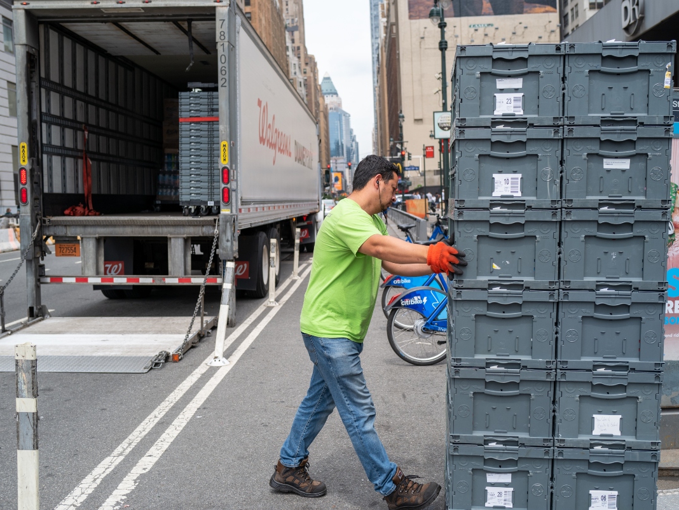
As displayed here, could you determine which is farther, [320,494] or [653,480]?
[320,494]

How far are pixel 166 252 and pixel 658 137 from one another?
956cm

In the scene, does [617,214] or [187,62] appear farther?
[187,62]

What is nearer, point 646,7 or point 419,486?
point 419,486

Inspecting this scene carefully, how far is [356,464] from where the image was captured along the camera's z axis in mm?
4632

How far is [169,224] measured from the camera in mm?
9058

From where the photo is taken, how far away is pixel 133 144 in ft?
42.7

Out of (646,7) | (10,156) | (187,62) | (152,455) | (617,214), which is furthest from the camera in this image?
(10,156)

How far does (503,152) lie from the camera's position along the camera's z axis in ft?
10.5

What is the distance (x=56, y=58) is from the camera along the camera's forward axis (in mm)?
9748

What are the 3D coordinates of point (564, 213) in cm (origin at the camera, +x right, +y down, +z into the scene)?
(108, -20, 317)

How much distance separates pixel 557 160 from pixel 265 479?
2742 mm

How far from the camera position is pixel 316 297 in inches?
155

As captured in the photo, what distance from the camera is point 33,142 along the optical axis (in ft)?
29.7

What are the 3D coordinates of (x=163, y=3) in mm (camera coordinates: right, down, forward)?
(-2273, -3237, 8620)

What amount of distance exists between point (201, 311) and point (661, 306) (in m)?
6.41

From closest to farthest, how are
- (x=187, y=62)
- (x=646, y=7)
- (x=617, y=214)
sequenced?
(x=617, y=214) < (x=187, y=62) < (x=646, y=7)

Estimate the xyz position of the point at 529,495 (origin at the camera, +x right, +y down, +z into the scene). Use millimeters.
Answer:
(945, 1192, 3291)

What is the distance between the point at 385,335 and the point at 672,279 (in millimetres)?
4866

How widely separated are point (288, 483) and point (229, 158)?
5.74 meters

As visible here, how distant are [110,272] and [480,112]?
864cm

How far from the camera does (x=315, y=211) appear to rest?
22920 millimetres

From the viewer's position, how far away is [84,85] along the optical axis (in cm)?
1076
